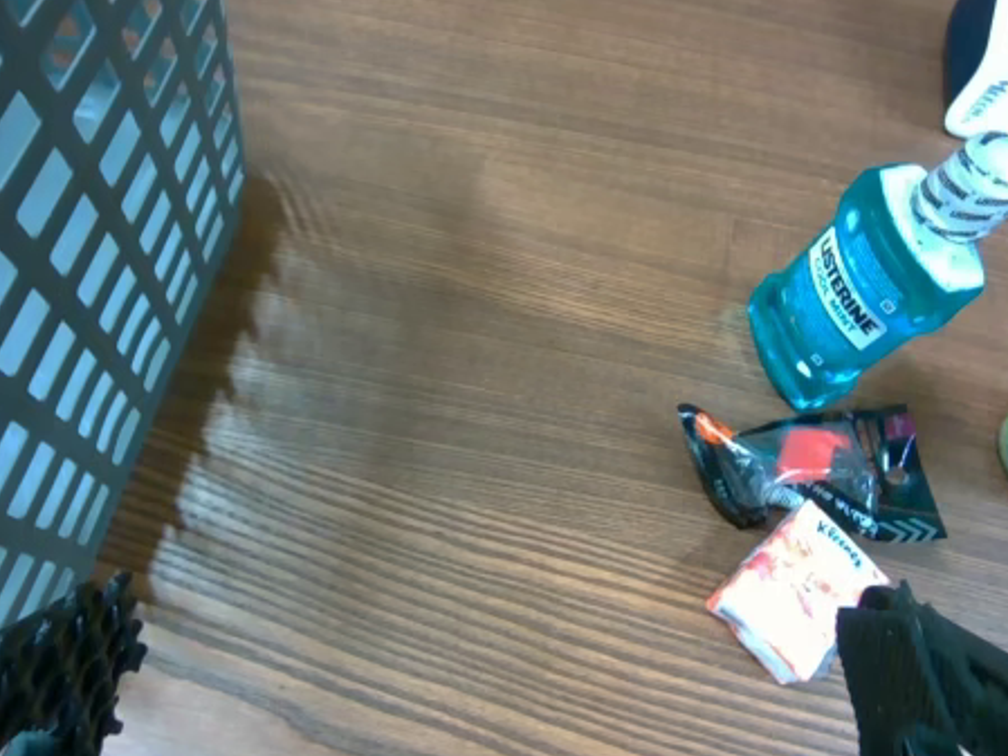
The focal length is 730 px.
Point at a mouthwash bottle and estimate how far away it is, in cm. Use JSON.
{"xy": [876, 286], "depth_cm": 32.1}
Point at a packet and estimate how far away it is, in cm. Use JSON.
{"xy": [831, 458], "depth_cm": 37.7}
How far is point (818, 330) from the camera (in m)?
0.37
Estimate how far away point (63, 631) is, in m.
0.08
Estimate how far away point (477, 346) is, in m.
0.41
